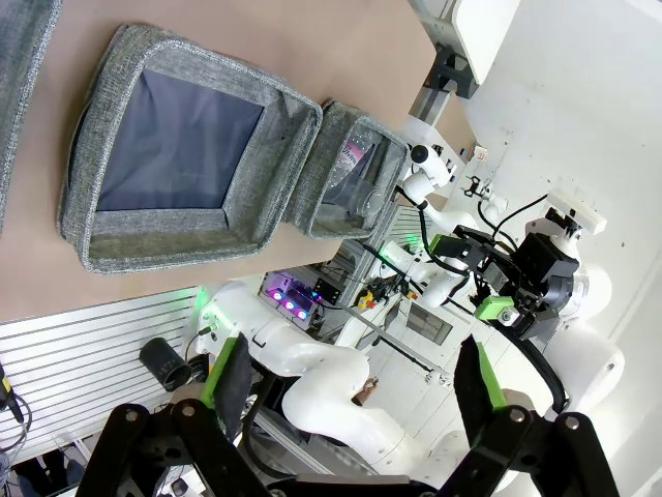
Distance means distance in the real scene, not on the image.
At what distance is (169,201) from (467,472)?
17.24 inches

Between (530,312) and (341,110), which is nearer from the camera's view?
(530,312)

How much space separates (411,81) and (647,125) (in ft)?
10.202

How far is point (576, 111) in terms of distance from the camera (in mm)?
2778

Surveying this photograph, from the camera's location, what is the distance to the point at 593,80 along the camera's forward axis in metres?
2.508

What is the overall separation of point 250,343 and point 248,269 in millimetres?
225

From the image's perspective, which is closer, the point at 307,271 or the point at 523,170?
the point at 307,271

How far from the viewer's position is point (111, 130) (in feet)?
0.790

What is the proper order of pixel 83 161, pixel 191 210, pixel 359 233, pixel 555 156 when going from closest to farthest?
1. pixel 83 161
2. pixel 191 210
3. pixel 359 233
4. pixel 555 156

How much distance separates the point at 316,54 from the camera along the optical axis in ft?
1.626

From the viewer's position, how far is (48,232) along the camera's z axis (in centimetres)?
30.2

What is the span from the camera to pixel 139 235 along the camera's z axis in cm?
40.4

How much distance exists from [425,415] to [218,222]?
11.331 ft

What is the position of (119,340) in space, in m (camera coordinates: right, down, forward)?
(-0.441, 0.176, 0.666)

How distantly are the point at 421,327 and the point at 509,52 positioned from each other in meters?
2.580

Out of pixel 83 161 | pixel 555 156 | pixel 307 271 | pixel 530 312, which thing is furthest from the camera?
pixel 555 156

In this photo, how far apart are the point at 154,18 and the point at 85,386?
702 millimetres

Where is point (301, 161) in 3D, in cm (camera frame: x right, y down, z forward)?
(-4.6, -12.3, 49.3)

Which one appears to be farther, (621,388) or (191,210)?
(621,388)

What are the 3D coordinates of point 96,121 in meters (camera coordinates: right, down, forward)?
(-0.197, -0.108, 0.253)

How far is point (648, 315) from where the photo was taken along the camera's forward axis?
2.329 meters

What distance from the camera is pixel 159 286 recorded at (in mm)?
496

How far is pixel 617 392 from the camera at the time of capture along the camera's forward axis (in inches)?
81.88
